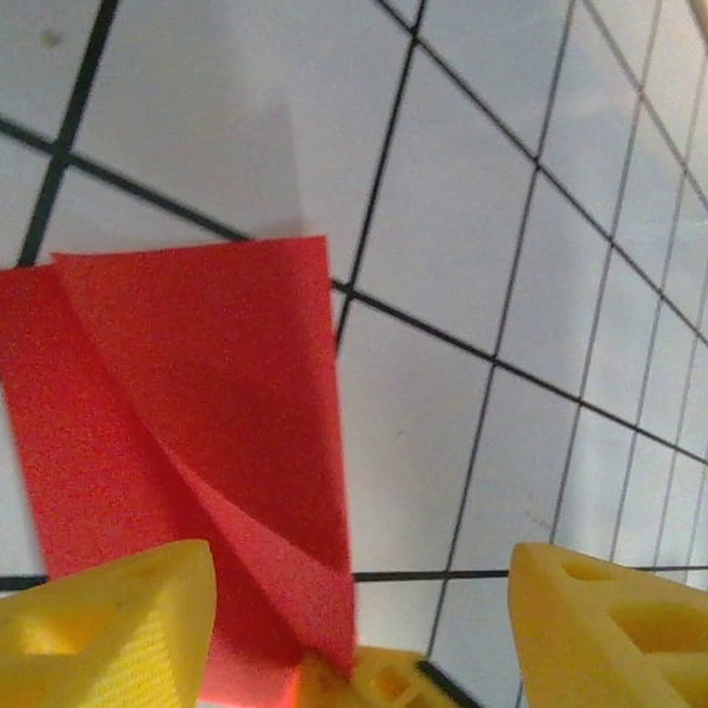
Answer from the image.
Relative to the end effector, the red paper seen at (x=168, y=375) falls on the left.
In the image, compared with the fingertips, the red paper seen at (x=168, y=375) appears higher.
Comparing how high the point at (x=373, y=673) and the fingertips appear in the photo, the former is lower.
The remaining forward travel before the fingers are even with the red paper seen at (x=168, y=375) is 7.1 centimeters.
